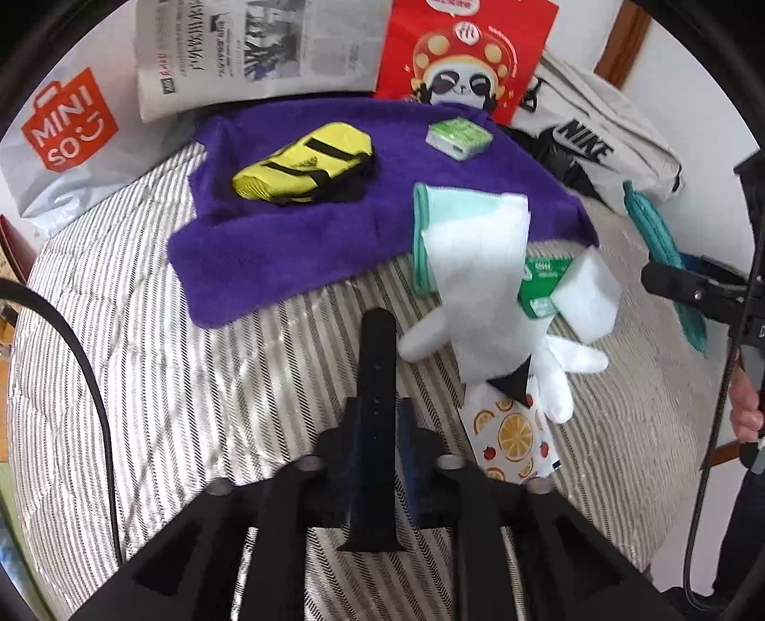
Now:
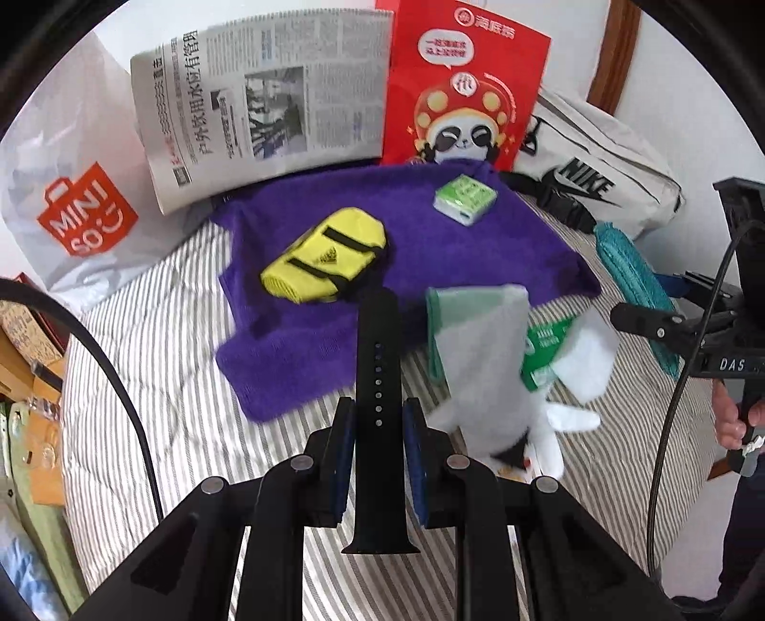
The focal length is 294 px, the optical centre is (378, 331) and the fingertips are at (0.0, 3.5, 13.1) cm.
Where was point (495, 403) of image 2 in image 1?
[492, 320]
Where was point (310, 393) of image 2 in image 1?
[272, 297]
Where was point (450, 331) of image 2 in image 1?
[441, 227]
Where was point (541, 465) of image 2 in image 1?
[545, 405]
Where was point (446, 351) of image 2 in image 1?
[437, 250]
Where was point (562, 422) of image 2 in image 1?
[566, 359]
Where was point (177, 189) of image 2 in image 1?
[162, 96]
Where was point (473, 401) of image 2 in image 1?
[467, 310]
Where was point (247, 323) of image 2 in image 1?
[209, 210]
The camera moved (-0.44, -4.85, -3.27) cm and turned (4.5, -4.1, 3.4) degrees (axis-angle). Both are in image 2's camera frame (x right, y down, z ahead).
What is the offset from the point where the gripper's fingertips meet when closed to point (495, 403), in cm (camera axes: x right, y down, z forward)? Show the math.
Match in image 1: (492, 320)
Lens distortion: too large to triangulate
Depth ≈ 17.4 cm
Right of the camera ≈ 7.5 cm
Down from the camera ≈ 4.7 cm
Offset = (right, down, depth) - fingertips = (7.5, 4.7, 17.4) - (0.0, 3.5, 13.1) = (7.5, 1.2, 4.3) cm
Is that point where the fingertips would close? no
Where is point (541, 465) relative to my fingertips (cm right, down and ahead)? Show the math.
Match in image 1: (545, 405)
Lens distortion: too large to triangulate
Depth ≈ 17.6 cm
Right of the camera ≈ 12.0 cm
Down from the camera ≈ 9.9 cm
Offset = (right, down, depth) - fingertips = (12.0, 9.9, 17.6) - (0.0, 3.5, 13.1) = (12.0, 6.4, 4.5) cm
Is that point where the fingertips would close? no
